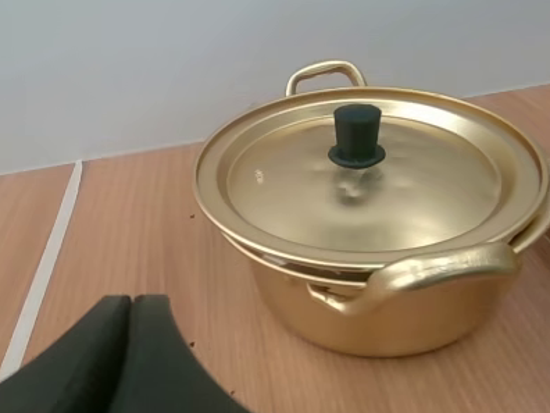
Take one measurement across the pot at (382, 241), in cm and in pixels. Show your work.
Real size: about 15.8 cm
Opposite edges: (261, 292), (496, 117)
Apparent size = sqrt((496 - 261)^2 + (292 - 117)^2) = 293 px
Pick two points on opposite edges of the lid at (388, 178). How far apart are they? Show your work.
Real size: about 16.4 cm
Opposite edges: (196, 178), (549, 178)
Apparent size = 549 - 196 = 353 px
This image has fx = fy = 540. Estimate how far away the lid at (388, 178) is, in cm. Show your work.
Distance from the camera = focal length * real size / apparent size = 540 * 16.4 / 353 = 25.1 cm
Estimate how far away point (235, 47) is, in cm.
44.6
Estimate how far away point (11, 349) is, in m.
0.315
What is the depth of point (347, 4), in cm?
42.6
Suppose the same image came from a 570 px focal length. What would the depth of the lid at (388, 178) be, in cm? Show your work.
Distance from the camera = focal length * real size / apparent size = 570 * 16.4 / 353 = 26.5 cm
